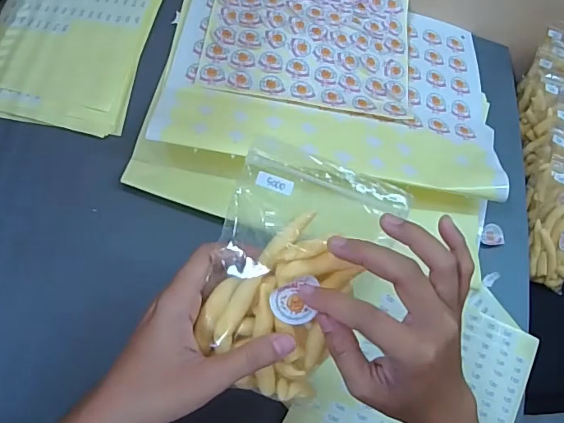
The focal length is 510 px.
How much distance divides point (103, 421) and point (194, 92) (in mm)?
297

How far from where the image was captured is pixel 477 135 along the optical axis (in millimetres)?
495

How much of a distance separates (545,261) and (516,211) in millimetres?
78

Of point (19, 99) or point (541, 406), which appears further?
point (541, 406)

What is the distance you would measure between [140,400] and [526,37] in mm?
584

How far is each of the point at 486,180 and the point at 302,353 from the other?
0.258m

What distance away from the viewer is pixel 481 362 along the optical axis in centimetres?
42.7

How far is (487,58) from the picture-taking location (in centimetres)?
54.6

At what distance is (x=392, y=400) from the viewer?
267mm

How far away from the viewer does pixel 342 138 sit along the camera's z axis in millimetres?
438

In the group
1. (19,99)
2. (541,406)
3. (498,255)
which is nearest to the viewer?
(19,99)

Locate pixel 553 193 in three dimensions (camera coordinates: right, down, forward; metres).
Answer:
(0.308, -0.012, 0.515)

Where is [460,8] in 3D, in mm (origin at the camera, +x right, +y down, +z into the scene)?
(218, -235, 542)

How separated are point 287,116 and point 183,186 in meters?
0.113

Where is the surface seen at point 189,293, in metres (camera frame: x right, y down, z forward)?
(-0.050, 0.045, 0.272)

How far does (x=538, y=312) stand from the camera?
83.8cm

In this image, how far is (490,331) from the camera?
0.436 metres

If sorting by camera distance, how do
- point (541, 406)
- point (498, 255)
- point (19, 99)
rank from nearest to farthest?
point (19, 99) < point (498, 255) < point (541, 406)

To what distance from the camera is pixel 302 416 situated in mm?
376

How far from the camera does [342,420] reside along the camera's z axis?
1.266 ft

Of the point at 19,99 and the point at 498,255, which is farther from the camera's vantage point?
the point at 498,255

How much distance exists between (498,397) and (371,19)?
406mm
